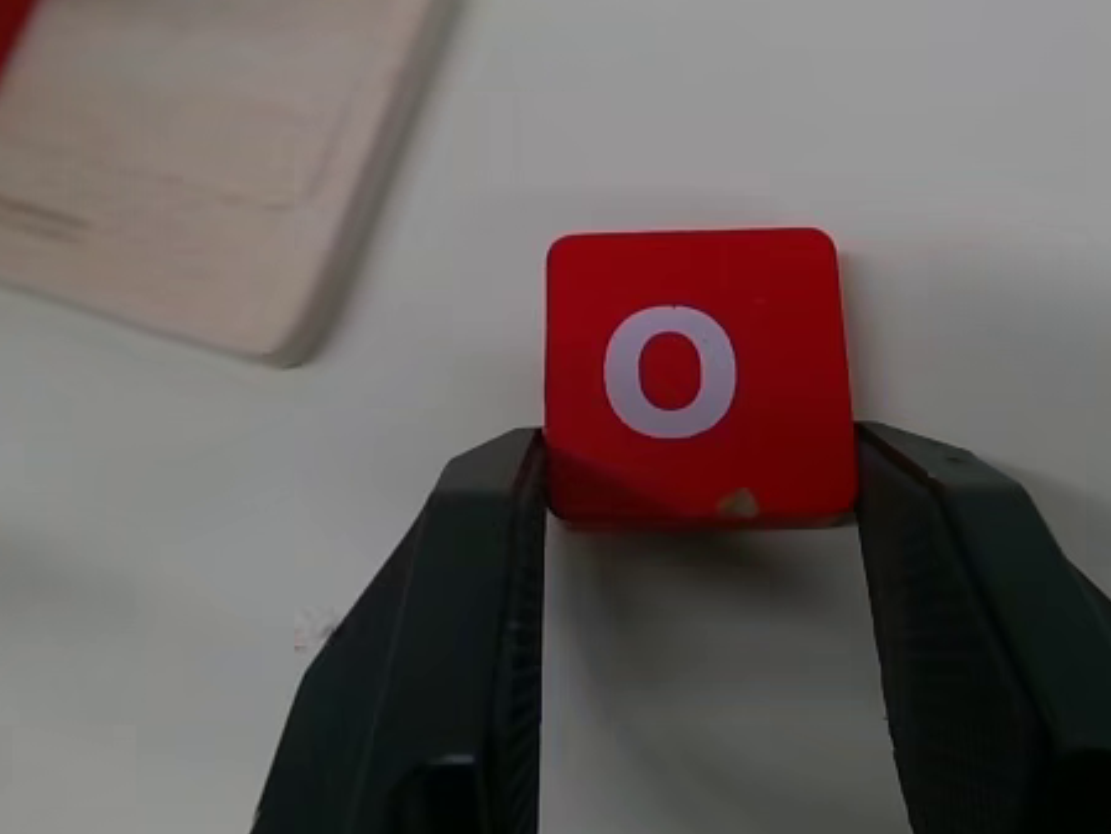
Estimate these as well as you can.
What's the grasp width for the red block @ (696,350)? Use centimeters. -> Around 3.0 cm
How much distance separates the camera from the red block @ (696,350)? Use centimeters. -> Around 9.9 cm
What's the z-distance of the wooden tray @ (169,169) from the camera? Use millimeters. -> Around 130 mm
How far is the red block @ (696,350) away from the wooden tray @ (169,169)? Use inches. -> Around 3.1 in
